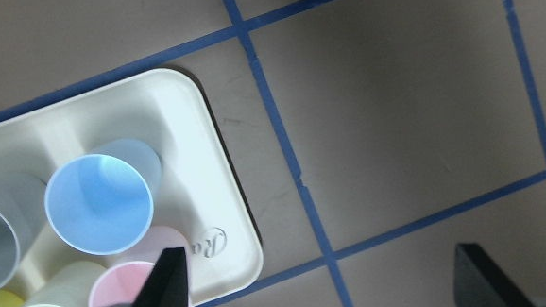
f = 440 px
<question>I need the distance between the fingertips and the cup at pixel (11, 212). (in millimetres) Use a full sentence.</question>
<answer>From the end effector fingertips to the cup at pixel (11, 212) it is 281 mm.</answer>
